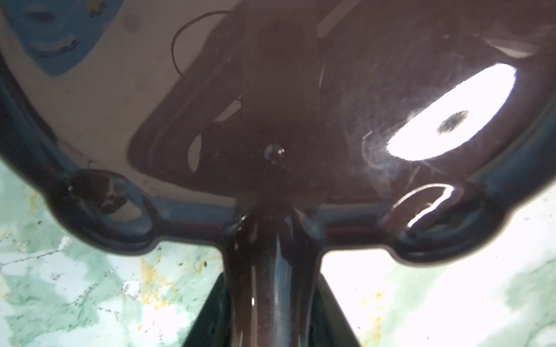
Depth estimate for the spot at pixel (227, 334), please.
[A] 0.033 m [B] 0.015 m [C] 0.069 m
C
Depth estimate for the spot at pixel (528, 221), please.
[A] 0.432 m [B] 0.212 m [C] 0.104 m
C
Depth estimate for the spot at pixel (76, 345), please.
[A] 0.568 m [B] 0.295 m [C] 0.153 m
C
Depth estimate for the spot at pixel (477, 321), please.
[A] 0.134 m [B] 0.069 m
A
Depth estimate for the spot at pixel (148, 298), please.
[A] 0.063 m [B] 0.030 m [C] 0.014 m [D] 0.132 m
D
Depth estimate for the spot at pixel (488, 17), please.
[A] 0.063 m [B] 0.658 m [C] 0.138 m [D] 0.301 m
A
